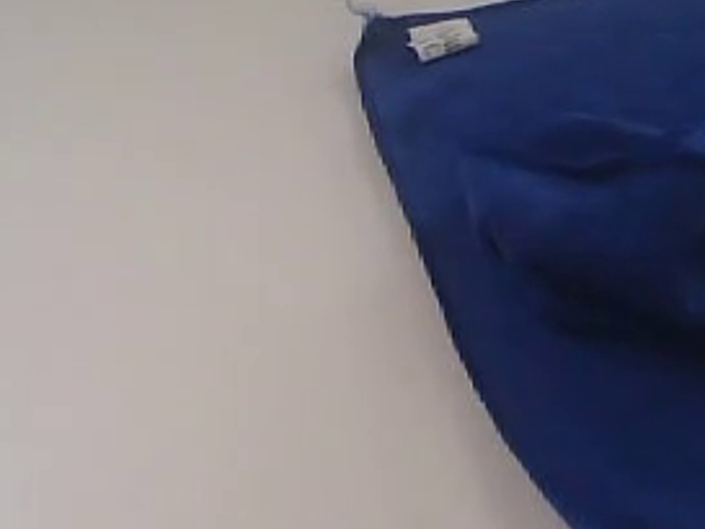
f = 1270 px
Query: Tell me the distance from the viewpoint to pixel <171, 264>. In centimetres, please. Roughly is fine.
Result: 47 cm
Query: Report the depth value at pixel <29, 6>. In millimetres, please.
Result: 572 mm
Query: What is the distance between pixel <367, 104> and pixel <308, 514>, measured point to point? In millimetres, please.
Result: 184 mm
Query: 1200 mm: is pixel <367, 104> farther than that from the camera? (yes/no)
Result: no
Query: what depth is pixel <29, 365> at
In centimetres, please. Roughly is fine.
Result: 45 cm
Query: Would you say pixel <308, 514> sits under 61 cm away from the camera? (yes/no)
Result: yes
